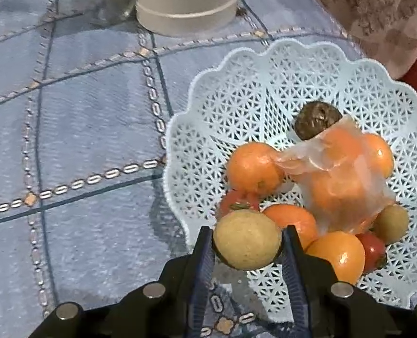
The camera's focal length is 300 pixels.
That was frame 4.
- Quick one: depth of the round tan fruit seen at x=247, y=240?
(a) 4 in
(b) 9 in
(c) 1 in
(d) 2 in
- (a) 4 in
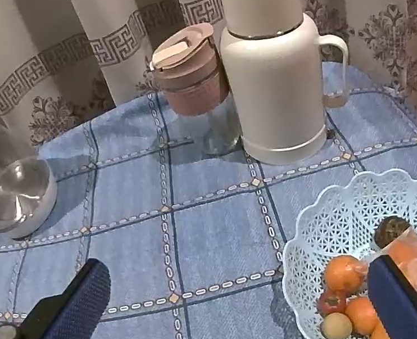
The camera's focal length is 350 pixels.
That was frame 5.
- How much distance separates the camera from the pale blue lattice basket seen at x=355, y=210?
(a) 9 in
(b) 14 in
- (b) 14 in
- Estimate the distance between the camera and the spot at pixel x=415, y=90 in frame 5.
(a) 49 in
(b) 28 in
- (b) 28 in
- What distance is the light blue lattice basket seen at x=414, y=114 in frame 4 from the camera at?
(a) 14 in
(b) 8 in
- (b) 8 in
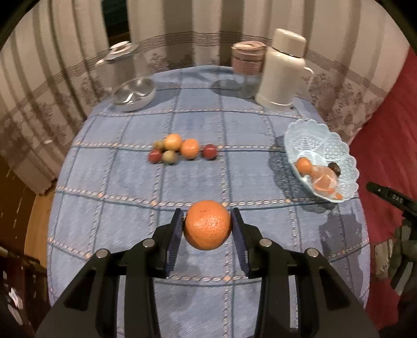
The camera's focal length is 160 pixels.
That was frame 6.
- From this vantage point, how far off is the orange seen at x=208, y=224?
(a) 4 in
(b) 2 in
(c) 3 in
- (a) 4 in
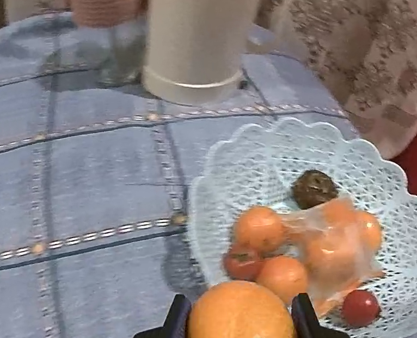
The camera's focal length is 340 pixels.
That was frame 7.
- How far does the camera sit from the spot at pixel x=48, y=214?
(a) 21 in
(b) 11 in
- (b) 11 in
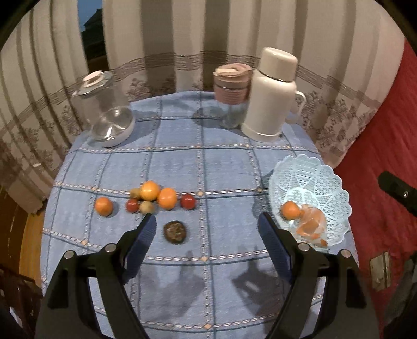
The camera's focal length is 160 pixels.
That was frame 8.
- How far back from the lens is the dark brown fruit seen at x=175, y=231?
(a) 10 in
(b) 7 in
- (a) 10 in
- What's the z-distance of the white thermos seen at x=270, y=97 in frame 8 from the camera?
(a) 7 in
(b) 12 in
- (b) 12 in
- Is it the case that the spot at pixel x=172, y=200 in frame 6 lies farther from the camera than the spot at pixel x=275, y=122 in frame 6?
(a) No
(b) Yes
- (a) No
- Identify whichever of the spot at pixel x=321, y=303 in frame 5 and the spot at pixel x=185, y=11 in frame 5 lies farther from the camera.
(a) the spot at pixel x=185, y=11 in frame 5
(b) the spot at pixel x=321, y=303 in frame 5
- (a) the spot at pixel x=185, y=11 in frame 5
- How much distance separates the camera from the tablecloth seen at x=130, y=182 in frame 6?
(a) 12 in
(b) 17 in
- (a) 12 in
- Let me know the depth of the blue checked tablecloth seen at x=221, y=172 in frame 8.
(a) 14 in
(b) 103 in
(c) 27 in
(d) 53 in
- (a) 14 in
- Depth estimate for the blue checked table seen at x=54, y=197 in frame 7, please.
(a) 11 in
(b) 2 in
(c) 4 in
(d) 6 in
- (a) 11 in
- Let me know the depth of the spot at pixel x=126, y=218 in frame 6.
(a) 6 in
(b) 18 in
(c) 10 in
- (c) 10 in
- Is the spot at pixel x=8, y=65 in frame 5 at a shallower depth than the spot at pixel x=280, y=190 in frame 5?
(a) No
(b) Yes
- (a) No
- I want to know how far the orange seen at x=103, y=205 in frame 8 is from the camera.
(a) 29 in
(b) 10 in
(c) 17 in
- (b) 10 in
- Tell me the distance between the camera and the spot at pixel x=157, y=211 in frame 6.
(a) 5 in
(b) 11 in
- (b) 11 in
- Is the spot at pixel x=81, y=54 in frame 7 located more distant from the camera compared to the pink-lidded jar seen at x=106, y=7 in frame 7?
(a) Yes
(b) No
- (a) Yes
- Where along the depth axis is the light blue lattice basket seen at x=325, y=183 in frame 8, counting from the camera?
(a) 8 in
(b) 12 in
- (b) 12 in
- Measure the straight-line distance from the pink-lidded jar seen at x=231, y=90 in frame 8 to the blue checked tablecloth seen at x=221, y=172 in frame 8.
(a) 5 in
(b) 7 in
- (b) 7 in
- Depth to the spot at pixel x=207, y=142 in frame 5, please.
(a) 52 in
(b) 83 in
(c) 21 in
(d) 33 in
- (c) 21 in
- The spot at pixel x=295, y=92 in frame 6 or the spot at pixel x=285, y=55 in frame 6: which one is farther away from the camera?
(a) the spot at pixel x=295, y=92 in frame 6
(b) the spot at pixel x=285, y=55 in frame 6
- (a) the spot at pixel x=295, y=92 in frame 6
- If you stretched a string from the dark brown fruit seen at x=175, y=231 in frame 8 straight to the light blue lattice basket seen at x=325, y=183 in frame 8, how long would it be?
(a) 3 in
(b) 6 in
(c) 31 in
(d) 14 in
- (d) 14 in
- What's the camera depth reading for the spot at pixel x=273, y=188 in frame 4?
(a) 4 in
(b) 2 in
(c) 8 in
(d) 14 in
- (c) 8 in
